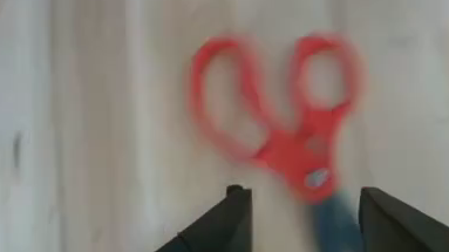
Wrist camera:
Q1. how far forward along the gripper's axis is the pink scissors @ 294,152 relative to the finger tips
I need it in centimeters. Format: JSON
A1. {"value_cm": 4.5}

